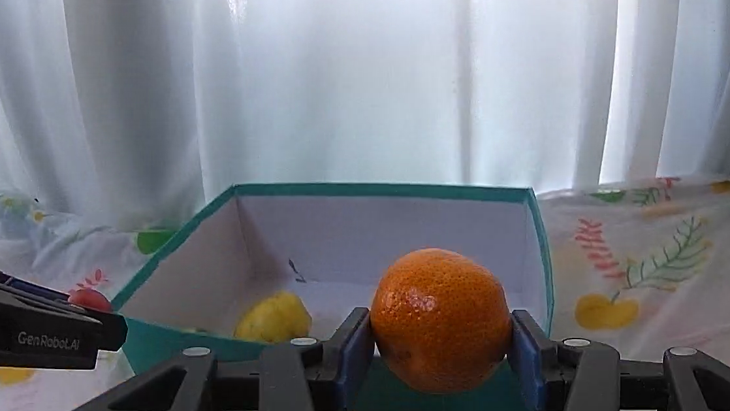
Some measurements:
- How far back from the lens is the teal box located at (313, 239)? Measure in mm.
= 463
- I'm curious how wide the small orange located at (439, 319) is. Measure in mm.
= 35
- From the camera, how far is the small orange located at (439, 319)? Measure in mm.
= 118
